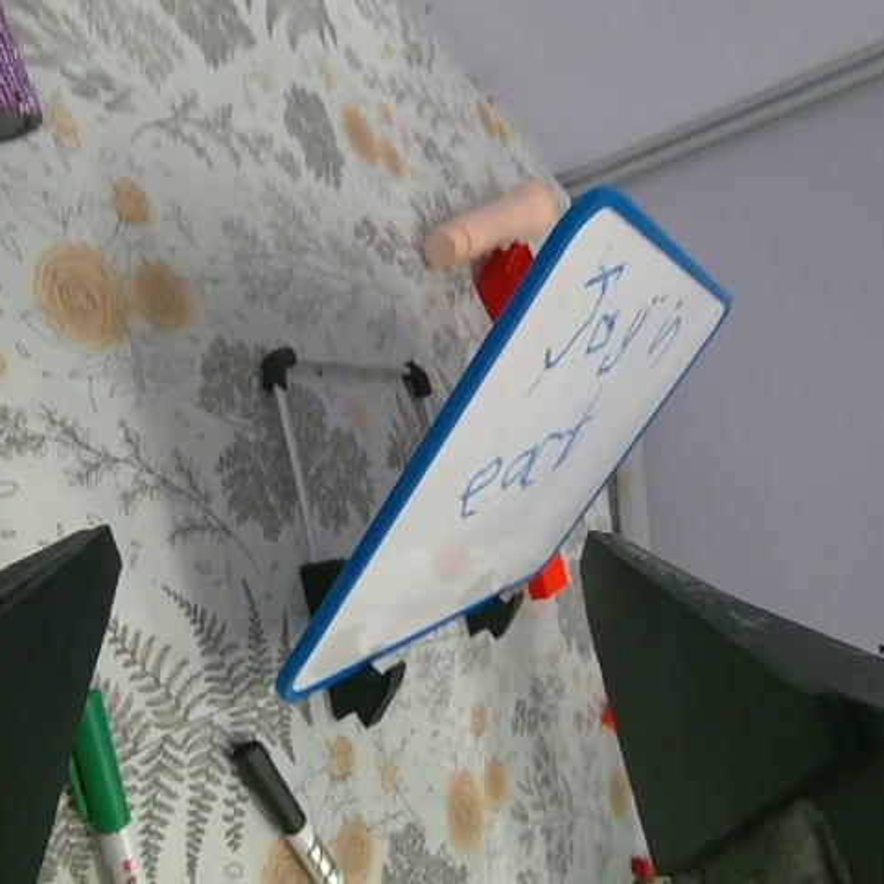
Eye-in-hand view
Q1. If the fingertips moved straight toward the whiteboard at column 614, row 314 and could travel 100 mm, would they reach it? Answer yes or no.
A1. No.

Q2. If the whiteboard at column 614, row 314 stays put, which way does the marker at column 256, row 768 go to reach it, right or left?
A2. Right.

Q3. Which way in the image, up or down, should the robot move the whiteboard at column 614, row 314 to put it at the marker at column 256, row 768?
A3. Down.

